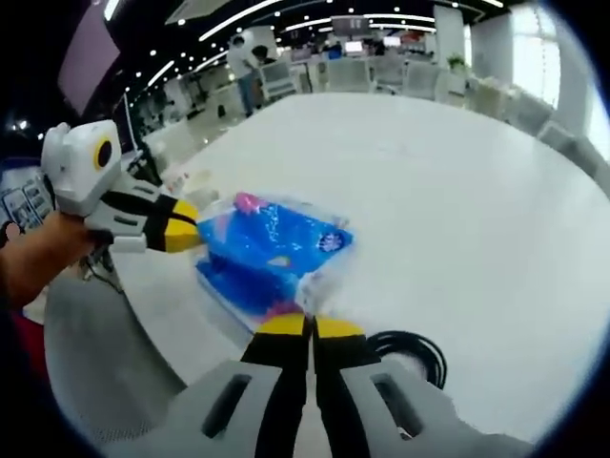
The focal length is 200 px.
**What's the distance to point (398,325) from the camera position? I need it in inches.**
7.5in

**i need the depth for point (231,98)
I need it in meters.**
3.744m

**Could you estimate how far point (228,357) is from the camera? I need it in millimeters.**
196mm

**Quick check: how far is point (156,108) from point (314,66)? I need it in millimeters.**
4090mm

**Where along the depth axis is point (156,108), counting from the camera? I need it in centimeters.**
344.9cm

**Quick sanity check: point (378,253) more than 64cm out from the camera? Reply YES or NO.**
NO

